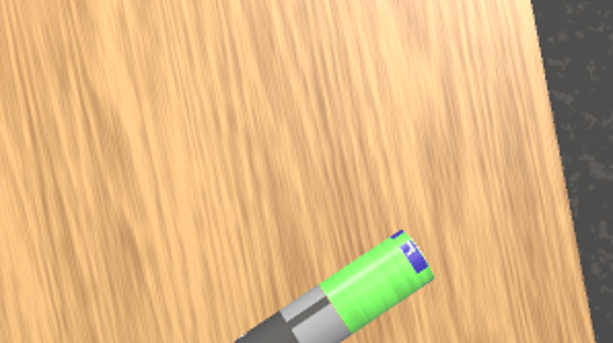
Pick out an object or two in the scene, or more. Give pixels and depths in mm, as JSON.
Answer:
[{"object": "battery", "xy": [334, 311], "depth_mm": 337}]

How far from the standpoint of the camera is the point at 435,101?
36.2cm

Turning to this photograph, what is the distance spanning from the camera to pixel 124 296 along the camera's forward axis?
1.162 feet

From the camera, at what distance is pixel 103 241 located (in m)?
0.354

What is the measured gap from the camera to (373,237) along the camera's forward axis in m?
0.360
